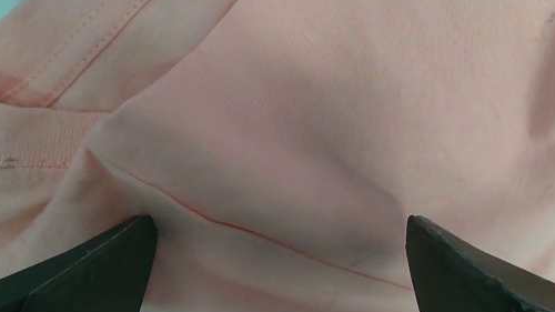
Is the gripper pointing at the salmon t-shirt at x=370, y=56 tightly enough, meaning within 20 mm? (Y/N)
N
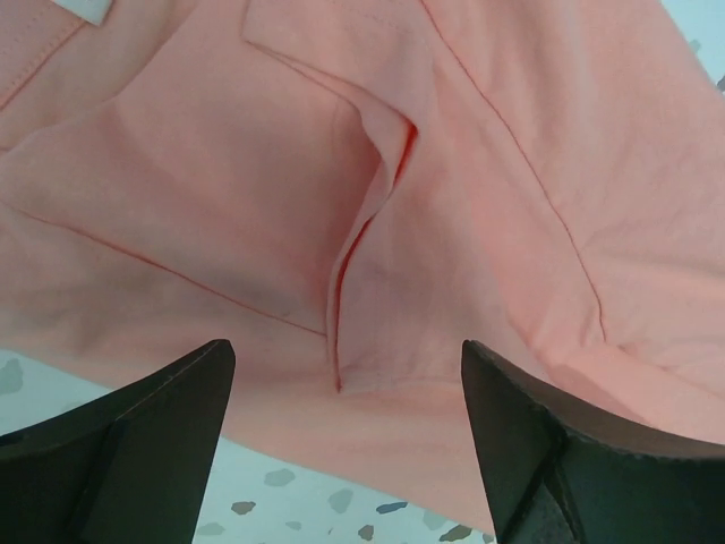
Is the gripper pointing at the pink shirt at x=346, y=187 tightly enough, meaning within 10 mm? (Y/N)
N
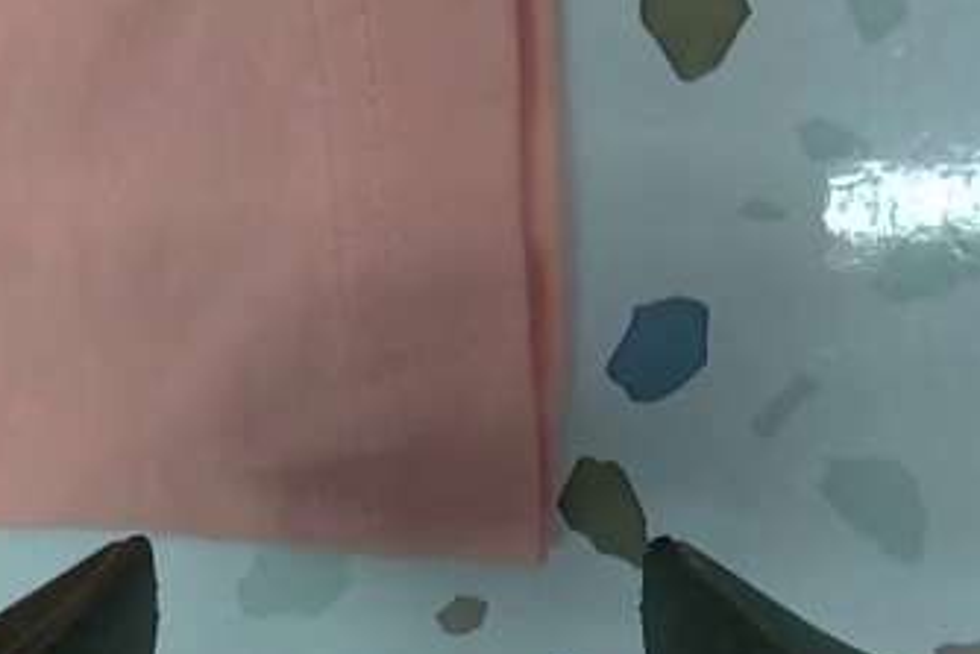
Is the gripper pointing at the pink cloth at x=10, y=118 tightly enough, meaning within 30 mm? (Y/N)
N
